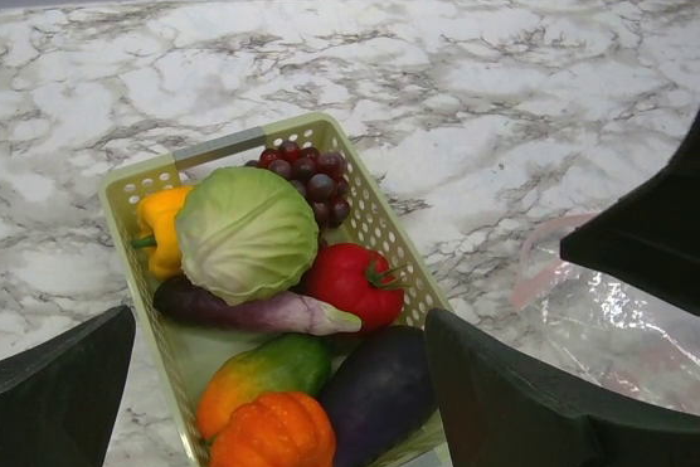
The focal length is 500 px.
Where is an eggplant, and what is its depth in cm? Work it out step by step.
Pixel: (379, 398)
Endpoints: (342, 361), (400, 442)
Size in pixels = sqrt((400 - 342)^2 + (442 - 361)^2) = 100 px
True size ≈ 6.9 cm
Distance from the camera = focal length * true size / size in pixels = 500 * 6.9 / 100 = 34.5 cm
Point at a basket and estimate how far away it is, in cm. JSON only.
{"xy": [189, 354], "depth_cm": 40.7}
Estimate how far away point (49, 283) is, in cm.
43.1
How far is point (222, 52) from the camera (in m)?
0.577
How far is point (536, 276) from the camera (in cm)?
47.2
